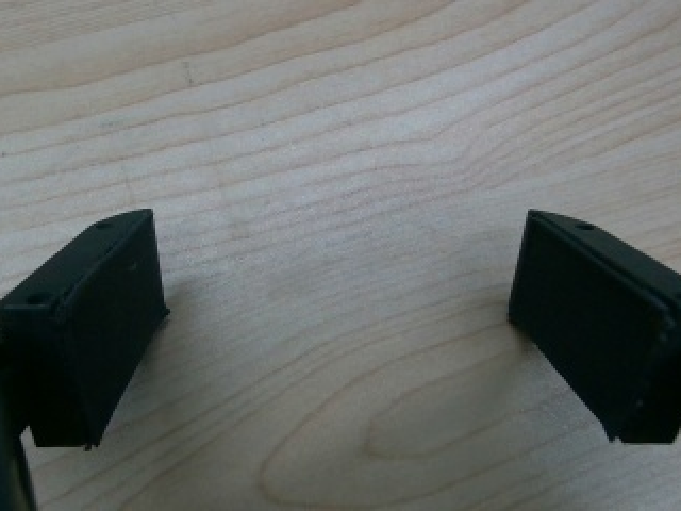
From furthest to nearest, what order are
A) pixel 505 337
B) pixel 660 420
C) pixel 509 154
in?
1. pixel 509 154
2. pixel 505 337
3. pixel 660 420

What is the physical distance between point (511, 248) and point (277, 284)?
5.5 centimetres

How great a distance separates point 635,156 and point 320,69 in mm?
86

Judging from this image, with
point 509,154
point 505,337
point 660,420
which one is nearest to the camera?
point 660,420

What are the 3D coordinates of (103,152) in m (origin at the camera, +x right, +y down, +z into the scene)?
(-0.060, -0.026, 0.113)

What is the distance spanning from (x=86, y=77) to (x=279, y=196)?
67mm

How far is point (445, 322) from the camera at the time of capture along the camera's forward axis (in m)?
0.101

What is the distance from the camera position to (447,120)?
0.409 ft

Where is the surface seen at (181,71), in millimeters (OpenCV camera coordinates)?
(-44, -51, 126)

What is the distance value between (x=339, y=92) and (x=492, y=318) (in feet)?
0.233

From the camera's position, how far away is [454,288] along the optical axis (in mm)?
105

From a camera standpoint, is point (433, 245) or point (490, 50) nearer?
point (433, 245)

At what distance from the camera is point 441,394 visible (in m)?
0.095

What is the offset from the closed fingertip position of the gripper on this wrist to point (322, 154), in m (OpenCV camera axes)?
(-0.002, -0.021, 0.010)

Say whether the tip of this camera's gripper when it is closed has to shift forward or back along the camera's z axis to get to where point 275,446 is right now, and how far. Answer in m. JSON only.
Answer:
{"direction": "back", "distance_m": 0.019}

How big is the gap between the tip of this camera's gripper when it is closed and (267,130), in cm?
3.5

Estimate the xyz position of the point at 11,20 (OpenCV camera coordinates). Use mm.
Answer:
(-97, -70, 130)

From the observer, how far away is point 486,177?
0.387ft

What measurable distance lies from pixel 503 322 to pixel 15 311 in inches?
3.54

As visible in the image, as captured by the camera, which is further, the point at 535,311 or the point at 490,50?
the point at 490,50

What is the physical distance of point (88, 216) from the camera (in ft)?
0.346

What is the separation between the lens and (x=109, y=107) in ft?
0.391

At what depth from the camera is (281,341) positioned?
0.097 metres

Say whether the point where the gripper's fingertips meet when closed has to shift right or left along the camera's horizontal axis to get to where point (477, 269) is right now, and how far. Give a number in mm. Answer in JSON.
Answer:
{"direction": "right", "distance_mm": 33}

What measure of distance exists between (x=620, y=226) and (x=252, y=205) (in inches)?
3.49

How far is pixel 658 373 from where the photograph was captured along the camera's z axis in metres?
0.067

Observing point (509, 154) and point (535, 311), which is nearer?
point (535, 311)
